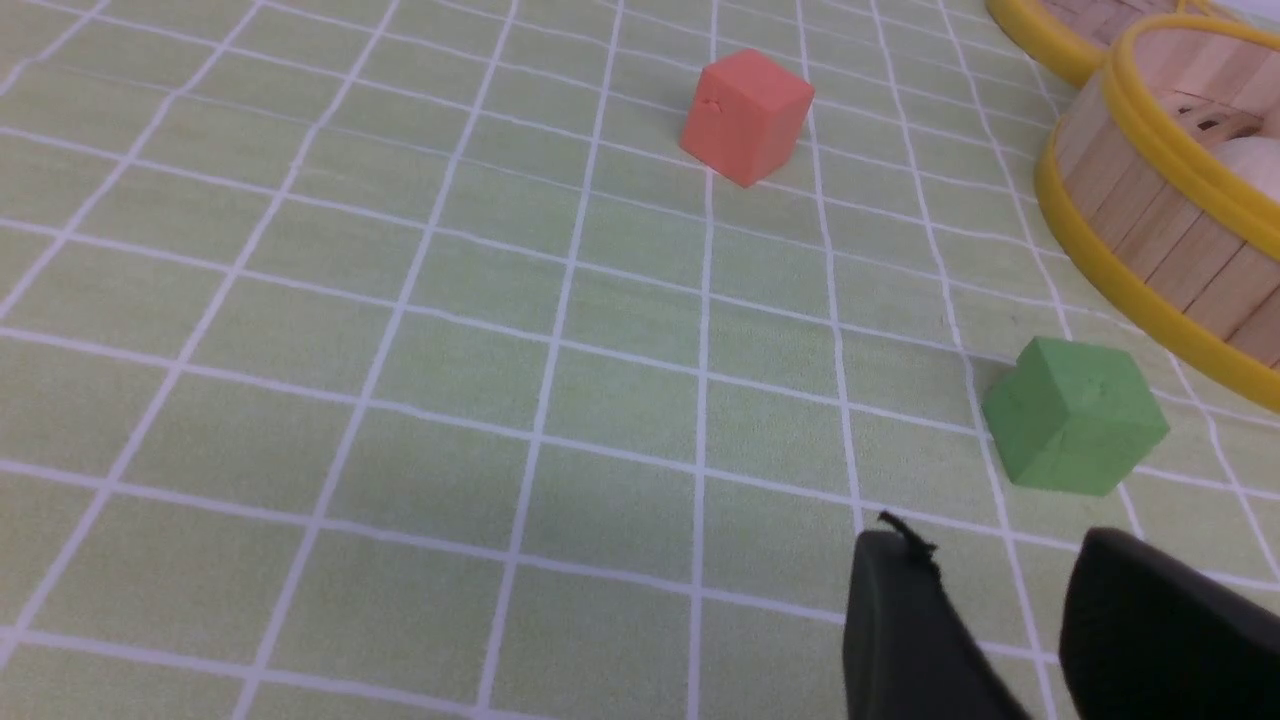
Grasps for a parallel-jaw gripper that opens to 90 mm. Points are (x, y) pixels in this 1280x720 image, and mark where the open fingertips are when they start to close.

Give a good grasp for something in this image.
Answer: [[1000, 354], [1061, 514]]

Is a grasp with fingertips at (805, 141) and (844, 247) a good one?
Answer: No

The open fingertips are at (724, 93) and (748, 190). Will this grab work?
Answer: Yes

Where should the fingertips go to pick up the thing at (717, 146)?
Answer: [[686, 103], [795, 172]]

